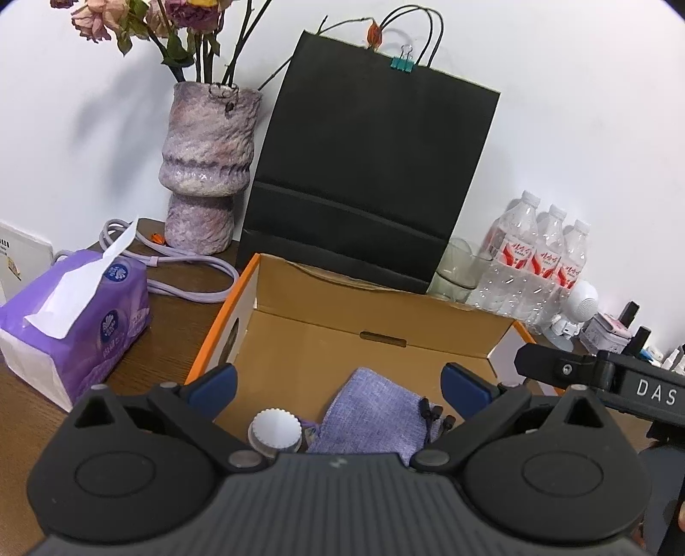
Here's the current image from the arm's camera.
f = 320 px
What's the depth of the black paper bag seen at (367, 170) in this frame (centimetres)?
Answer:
~35.6 centimetres
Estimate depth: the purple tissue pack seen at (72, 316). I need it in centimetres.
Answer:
~14.5 centimetres
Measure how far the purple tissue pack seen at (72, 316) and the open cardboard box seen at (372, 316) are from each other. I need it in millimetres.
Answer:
~295 millimetres
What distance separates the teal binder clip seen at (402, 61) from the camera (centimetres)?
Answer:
~30.4 centimetres
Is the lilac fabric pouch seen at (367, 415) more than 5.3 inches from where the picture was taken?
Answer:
Yes
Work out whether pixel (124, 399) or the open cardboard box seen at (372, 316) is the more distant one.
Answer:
The open cardboard box seen at (372, 316)
